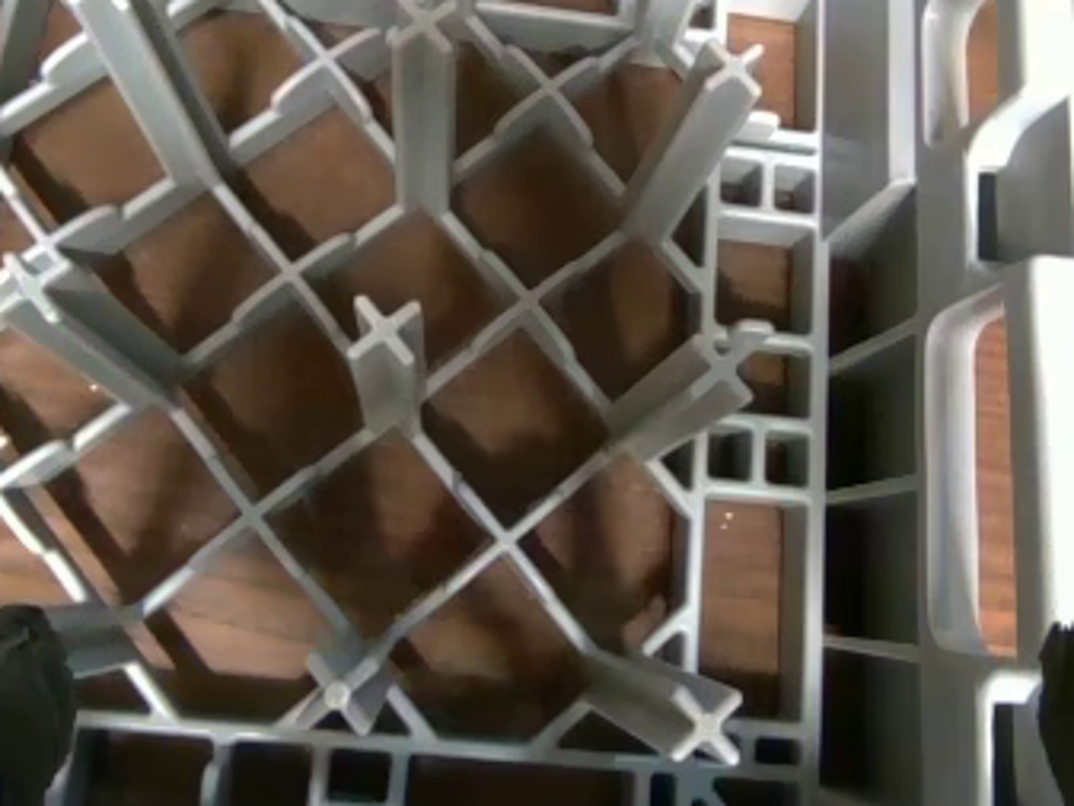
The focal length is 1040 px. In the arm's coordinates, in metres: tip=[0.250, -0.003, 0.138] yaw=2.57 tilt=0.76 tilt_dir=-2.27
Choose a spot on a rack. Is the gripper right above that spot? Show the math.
Rack: at (476, 339)
Where the gripper would land: (460, 640)
Gap right in the picture: about 0.001 m
Gap up in the picture: about 0.066 m
Picture right, in the arm's axes = (cos(yaw), sin(yaw)) = (cos(2.57), sin(2.57)) = (-0.841, 0.541)
Picture up, in the arm's axes = (-sin(yaw), cos(yaw)) = (-0.541, -0.841)
Move = gap right * picture right + gap up * picture up = 0.001 * (-0.841, 0.541) + 0.066 * (-0.541, -0.841) = (-0.037, -0.055) m
Goal = tip + move = (0.250, -0.003) + (-0.037, -0.055) = (0.213, -0.058) m
Distance to move = sqrt((-0.037)^2 + (-0.055)^2) = 0.066 m
Lined up (within 0.02 m)? 0.066 >= 0.02, so no
